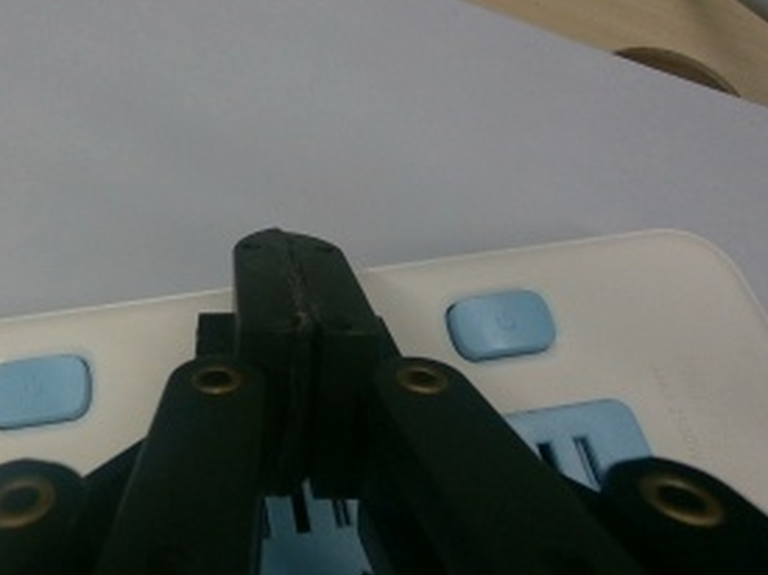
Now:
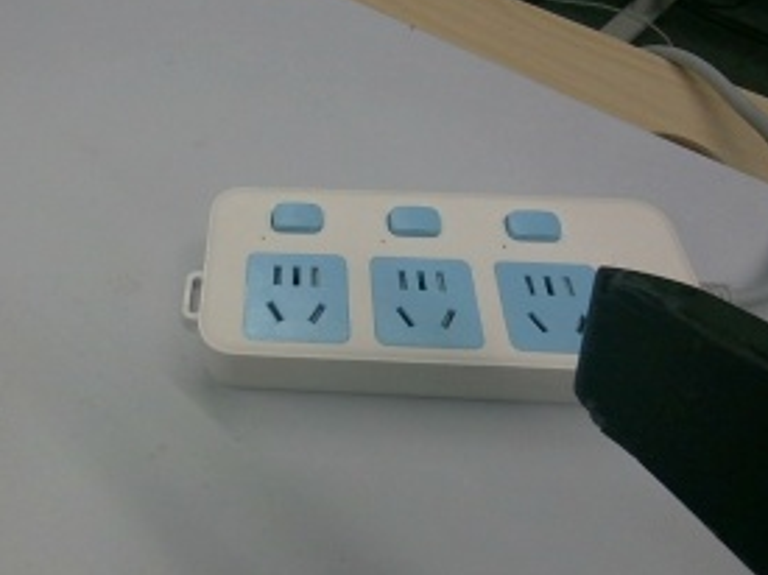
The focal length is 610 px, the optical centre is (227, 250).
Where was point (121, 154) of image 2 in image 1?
out of view
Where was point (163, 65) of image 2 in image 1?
out of view
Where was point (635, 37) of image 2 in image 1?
out of view
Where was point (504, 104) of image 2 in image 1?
[409, 42]
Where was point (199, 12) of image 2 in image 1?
out of view
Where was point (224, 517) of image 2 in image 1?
out of view
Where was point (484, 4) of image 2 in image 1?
out of view
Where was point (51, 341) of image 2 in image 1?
out of view
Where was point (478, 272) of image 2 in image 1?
hidden
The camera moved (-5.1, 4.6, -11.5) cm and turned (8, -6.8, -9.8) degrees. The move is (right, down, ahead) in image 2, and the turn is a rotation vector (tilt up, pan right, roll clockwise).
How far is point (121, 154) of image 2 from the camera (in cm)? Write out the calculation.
Same point in image 1: out of view, so can't triangulate
Depth ≈ 28.4 cm
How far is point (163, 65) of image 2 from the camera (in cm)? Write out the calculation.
Same point in image 1: out of view, so can't triangulate
Depth ≈ 32.3 cm
